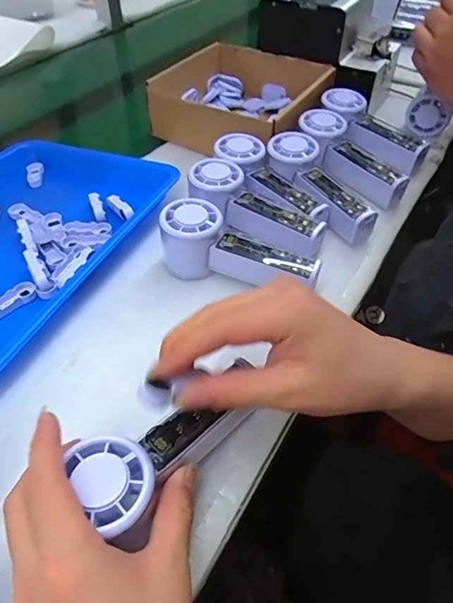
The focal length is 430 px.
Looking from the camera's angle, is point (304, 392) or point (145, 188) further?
point (145, 188)

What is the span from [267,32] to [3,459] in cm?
65.5

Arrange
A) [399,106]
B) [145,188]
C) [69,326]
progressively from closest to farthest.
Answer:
[69,326]
[145,188]
[399,106]

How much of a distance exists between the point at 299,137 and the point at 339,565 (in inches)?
17.82

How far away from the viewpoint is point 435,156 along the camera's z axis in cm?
57.7

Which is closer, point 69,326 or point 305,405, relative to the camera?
point 305,405

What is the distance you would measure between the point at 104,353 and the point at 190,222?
0.455 ft

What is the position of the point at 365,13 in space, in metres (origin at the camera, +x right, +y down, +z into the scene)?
(0.216, -0.451, 0.670)

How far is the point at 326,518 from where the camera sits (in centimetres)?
43.4

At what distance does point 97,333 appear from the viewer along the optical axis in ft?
1.24

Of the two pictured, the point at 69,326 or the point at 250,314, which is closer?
the point at 250,314

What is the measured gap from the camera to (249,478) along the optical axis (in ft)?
0.96

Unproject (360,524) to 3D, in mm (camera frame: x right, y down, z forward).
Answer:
(133, 221, 425)

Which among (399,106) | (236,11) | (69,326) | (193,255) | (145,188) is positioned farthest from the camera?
(236,11)

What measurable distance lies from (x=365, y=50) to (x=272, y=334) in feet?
1.88

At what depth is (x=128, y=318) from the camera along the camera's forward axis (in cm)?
39.2

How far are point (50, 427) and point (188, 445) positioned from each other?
82 millimetres

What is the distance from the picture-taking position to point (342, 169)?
0.52 m

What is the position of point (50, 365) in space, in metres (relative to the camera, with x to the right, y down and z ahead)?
(-0.146, 0.053, 0.355)

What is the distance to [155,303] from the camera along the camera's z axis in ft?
1.32

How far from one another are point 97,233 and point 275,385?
29.2 centimetres

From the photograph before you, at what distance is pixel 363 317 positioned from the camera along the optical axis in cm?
57.1

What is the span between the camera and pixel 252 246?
0.40 m
